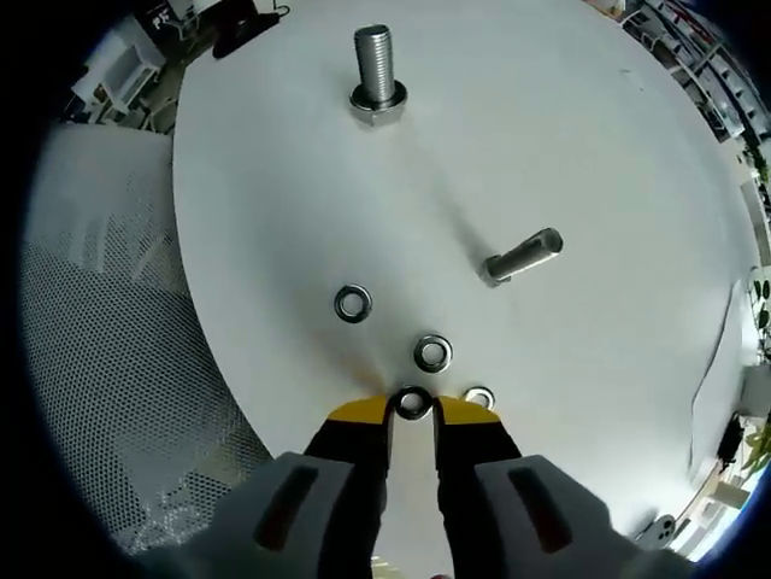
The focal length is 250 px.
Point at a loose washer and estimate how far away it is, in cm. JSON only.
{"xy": [352, 303], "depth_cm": 12.9}
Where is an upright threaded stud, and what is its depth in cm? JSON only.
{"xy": [377, 70], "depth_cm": 10.0}
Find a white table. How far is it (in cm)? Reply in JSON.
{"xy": [602, 181], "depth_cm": 13.7}
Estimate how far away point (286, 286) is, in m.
0.130
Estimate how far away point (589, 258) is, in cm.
13.0
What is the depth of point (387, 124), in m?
0.142
